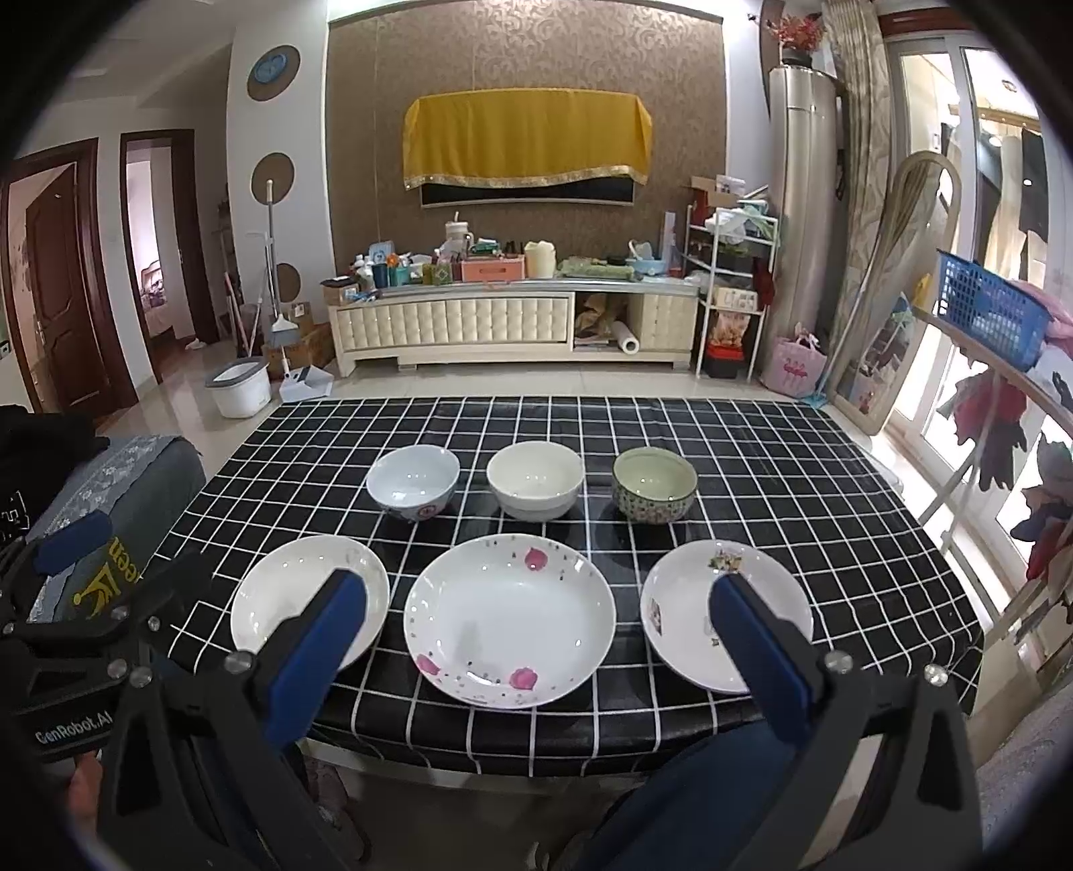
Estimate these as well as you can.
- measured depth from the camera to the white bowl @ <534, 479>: 512 millimeters.
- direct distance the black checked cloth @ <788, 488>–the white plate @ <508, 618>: 439 millimeters.
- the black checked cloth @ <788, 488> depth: 522 millimeters.
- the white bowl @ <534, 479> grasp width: 109 millimeters.
